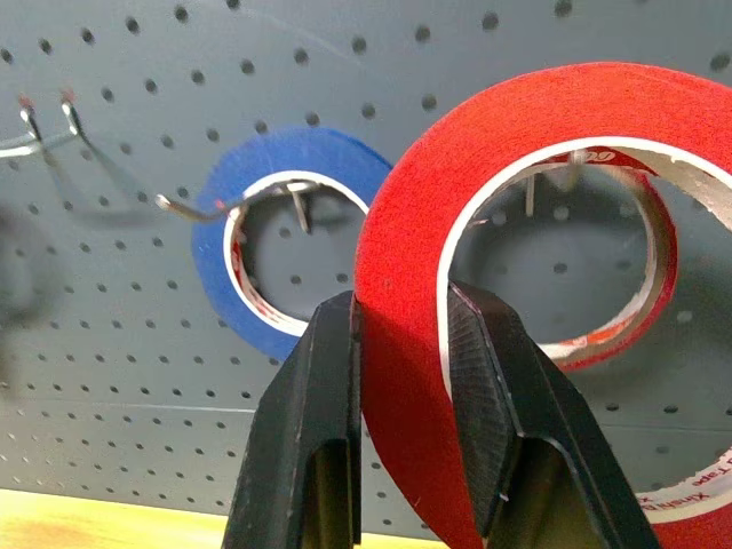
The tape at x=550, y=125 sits 0.09 m from the camera.
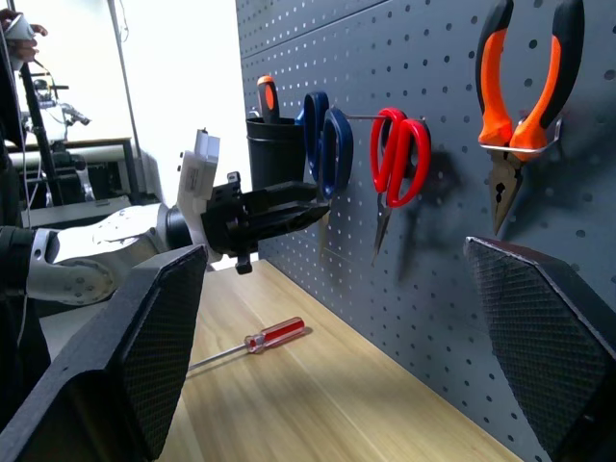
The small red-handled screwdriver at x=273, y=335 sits 0.52 m from the camera.
